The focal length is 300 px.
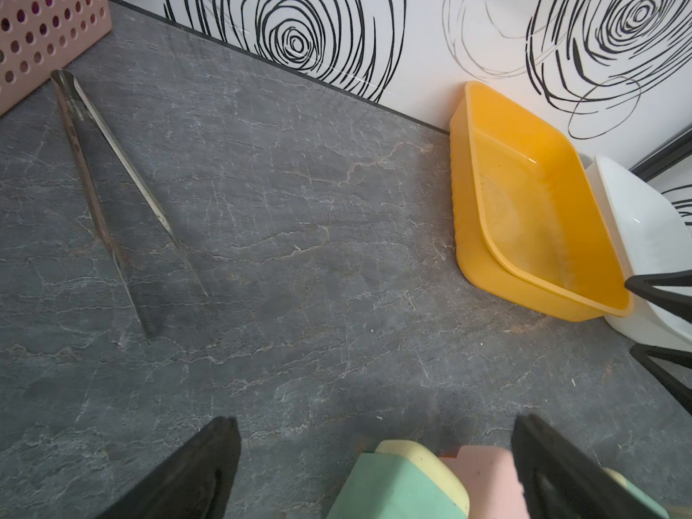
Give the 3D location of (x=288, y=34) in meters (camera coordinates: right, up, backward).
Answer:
(-0.079, 0.298, -0.430)

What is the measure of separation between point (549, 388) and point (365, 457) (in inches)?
10.06

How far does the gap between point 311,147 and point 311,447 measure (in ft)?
0.978

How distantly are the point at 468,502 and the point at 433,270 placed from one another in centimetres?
21.9

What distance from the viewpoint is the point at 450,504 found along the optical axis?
169mm

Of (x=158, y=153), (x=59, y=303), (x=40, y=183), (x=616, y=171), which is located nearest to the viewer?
(x=59, y=303)

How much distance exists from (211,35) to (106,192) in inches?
11.38

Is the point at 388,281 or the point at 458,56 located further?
the point at 458,56

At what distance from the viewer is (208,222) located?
0.283 metres

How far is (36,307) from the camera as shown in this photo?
21.7 centimetres

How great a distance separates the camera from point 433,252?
364 mm

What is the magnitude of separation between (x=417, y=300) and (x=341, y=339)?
3.89 inches

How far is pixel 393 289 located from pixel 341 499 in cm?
17.7

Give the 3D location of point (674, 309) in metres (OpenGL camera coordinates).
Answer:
(0.285, -0.040, -0.230)

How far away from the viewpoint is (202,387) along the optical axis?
22.6 cm

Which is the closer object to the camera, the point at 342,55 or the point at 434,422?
the point at 434,422

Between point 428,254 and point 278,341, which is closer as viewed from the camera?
point 278,341

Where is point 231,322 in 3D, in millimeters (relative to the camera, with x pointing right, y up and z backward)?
(-92, -48, -252)

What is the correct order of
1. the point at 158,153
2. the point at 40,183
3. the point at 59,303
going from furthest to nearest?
1. the point at 158,153
2. the point at 40,183
3. the point at 59,303

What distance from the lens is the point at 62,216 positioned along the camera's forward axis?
246 mm

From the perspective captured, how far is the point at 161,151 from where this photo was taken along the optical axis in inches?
11.76

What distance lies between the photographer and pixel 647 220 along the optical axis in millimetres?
587

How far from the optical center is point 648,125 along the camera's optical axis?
538 mm
